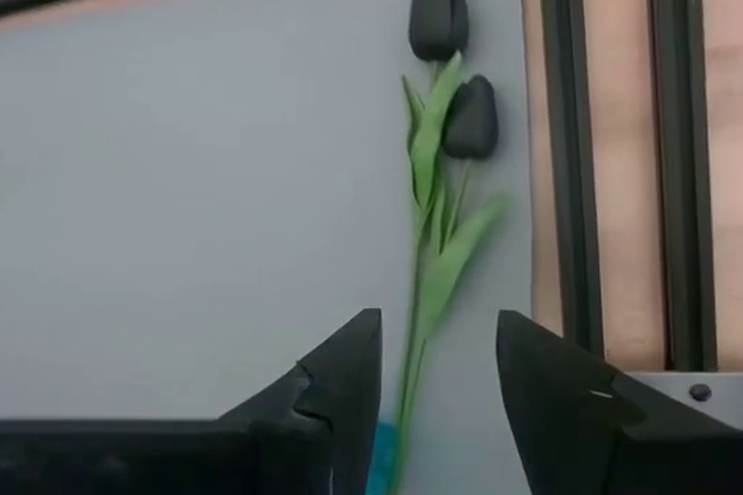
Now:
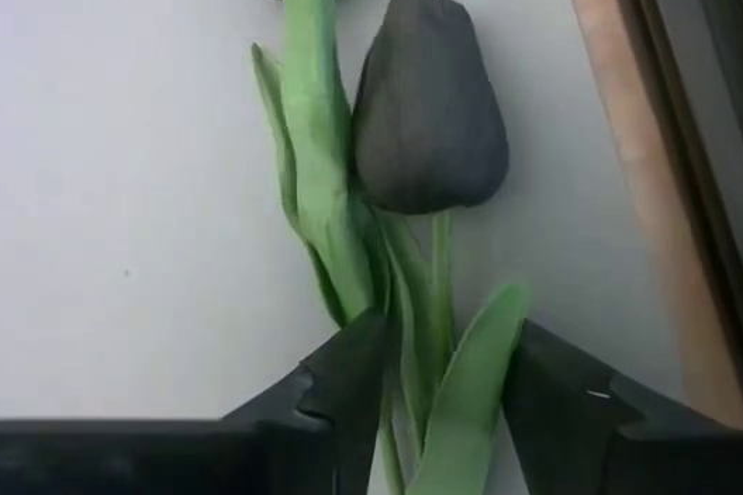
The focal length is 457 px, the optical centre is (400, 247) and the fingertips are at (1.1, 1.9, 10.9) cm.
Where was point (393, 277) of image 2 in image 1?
[440, 185]
